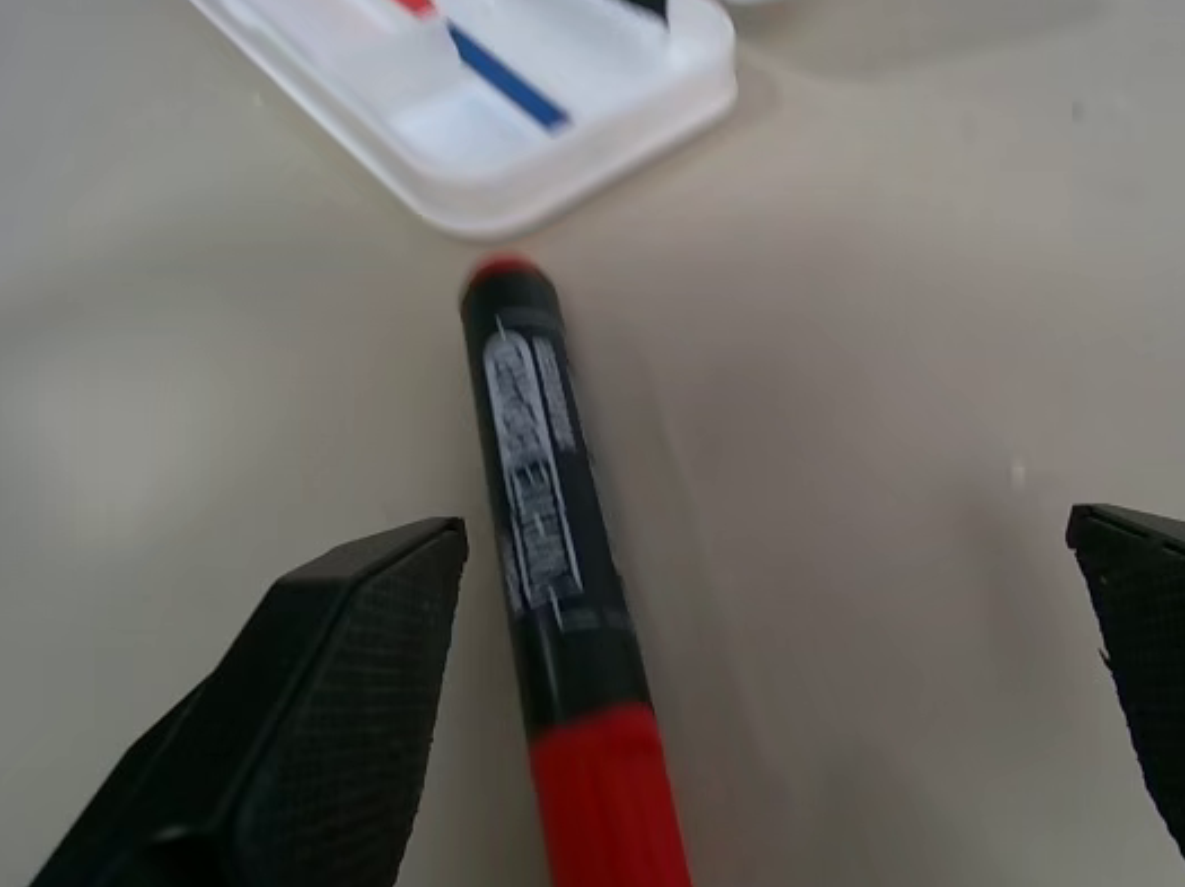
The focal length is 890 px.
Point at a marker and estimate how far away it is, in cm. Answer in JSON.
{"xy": [599, 761], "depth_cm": 11.3}
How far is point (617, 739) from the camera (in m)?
0.115
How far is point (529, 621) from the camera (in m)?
0.125
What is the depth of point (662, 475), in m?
0.158
